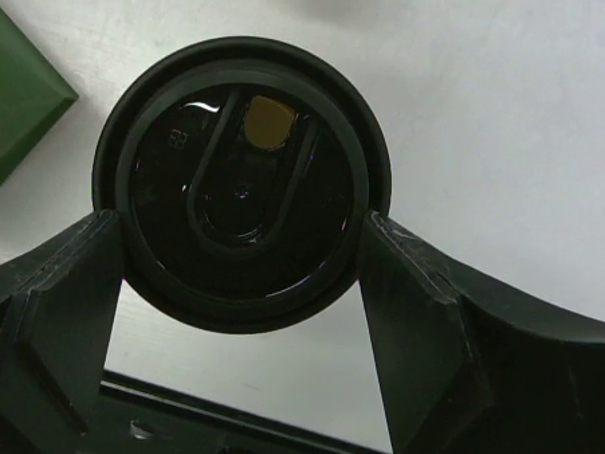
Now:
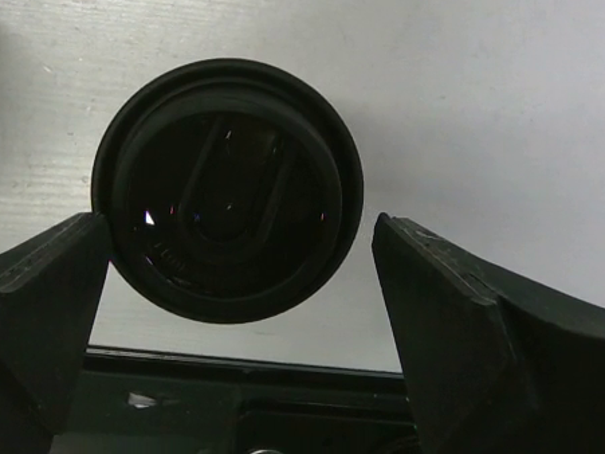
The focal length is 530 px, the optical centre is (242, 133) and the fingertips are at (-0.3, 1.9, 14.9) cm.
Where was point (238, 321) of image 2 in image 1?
[248, 329]
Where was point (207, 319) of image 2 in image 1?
[215, 326]
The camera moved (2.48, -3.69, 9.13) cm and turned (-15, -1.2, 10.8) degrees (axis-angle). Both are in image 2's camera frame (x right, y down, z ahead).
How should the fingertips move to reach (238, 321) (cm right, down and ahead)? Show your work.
Same point in image 1: (248, 329)
Lens distortion: small
With the camera's turn undone = (248, 329) rotated by (15, 1.2, -10.8) degrees = (280, 178)
Parallax in y = 178 - 321 = -143 px
Pixels from centre = 178 - 133 = 45 px
Depth = (focal length * move down - pixels from centre * move ahead) / parallax = (530 * (-3.69) - 45 * 9.13) / (-143) = (-1955.7 - 410.85) / (-143) = -2366.55 / (-143) = 16.5 cm
Right of the camera = (x - centre x) * depth / focal length = (238 - 242) * 16.5 / 530 = -0.1 cm
Down from the camera = (y - centre y) * depth / focal length = (321 - 133) * 16.5 / 530 = 5.9 cm
Offset = (right, down, depth) - fingertips = (-0.1, 5.9, 16.5) - (-0.3, 1.9, 14.9) = (0.2, 4.0, 1.6) cm
Between the fingers? no
